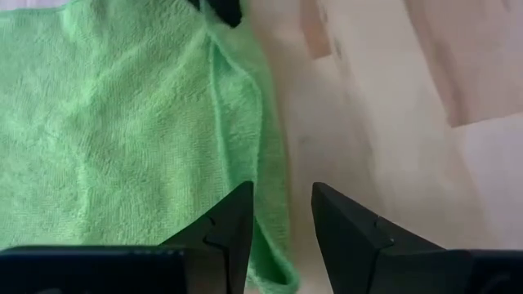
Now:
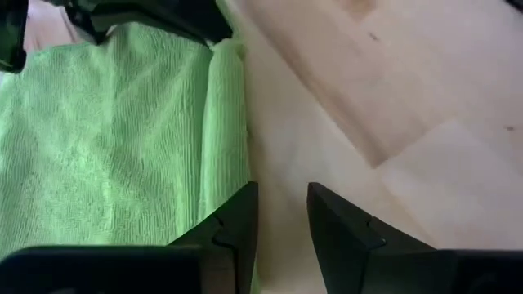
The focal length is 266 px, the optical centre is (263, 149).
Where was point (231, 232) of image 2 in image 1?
on the gripper
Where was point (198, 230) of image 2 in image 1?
on the gripper
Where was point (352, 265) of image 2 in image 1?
on the gripper
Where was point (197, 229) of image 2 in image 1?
on the gripper
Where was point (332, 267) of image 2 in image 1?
on the gripper
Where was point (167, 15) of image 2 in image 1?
moved
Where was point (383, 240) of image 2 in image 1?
on the gripper
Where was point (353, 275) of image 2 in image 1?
on the gripper
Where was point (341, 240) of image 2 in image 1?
on the gripper
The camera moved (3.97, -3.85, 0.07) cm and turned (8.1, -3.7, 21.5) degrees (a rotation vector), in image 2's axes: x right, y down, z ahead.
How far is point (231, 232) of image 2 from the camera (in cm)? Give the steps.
In image 1: it moves with the camera, so can't triangulate
Depth by eye ~ 6.5 cm
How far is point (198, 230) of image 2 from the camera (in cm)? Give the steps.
In image 1: it moves with the camera, so can't triangulate
Depth by eye ~ 6.5 cm
